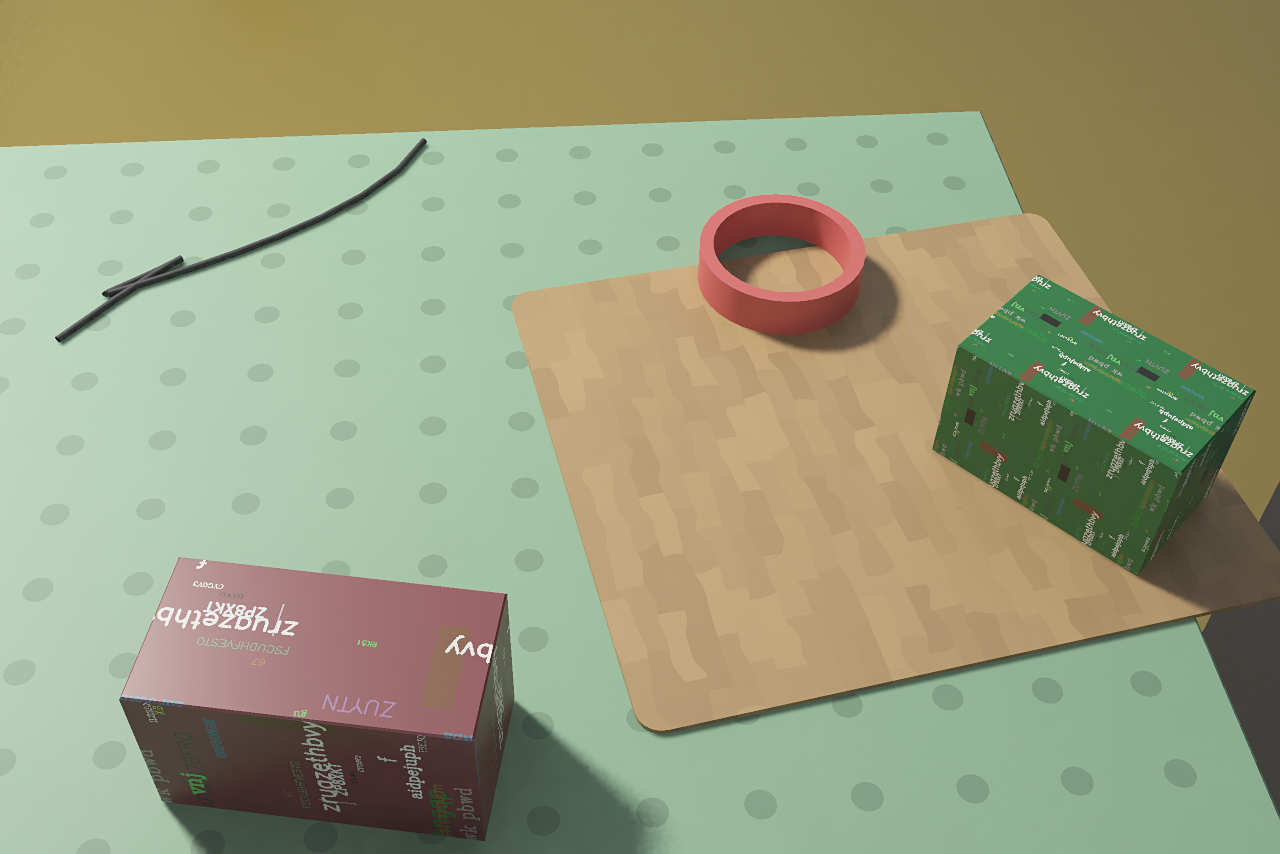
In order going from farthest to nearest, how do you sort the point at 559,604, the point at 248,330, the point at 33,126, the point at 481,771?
1. the point at 33,126
2. the point at 248,330
3. the point at 559,604
4. the point at 481,771

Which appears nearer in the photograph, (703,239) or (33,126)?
(703,239)

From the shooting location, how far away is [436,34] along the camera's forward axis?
2239 millimetres

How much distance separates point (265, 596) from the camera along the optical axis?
58.7 cm

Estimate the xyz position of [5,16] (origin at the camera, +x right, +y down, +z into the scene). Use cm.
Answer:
(-95.5, -61.8, 224.6)

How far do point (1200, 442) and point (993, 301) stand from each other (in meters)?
0.19

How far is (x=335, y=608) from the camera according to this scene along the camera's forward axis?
584 millimetres

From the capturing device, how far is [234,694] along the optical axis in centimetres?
55.6

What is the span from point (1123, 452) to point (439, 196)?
1.402ft

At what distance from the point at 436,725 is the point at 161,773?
12.6 cm

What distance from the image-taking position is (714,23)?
7.472ft

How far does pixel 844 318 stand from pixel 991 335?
12.8cm

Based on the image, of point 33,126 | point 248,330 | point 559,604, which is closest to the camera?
point 559,604

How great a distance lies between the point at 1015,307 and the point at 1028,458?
73 millimetres

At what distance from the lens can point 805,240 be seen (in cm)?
85.9

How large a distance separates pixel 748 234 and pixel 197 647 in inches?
16.42

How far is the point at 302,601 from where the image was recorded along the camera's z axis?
0.59 metres

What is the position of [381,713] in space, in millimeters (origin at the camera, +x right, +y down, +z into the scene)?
(-96, 106, 552)

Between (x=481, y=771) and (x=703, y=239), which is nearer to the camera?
(x=481, y=771)

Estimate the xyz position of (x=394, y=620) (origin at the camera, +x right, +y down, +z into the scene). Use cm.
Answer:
(-9.6, 7.5, 58.0)

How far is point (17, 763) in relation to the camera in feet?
2.04

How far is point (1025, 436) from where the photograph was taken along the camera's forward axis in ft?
2.29
